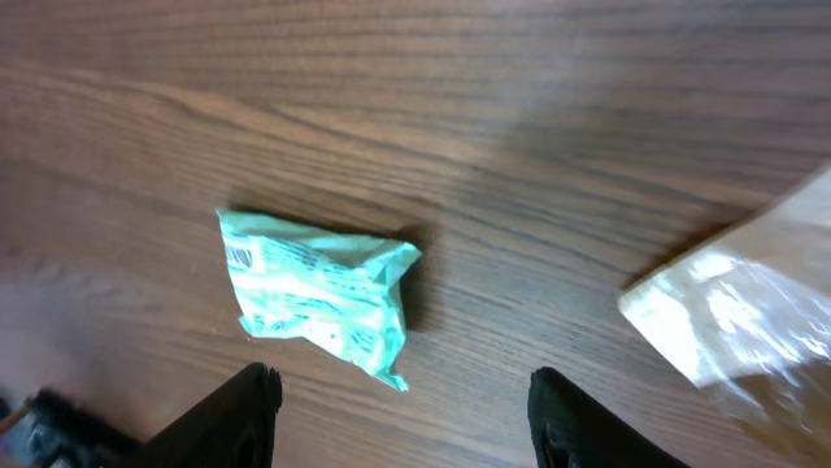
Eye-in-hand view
[request] How far off is the green packet at (x=316, y=277) from the hand's fingertips?
[A] 8.0 centimetres
[B] 11.8 centimetres
[reply] B
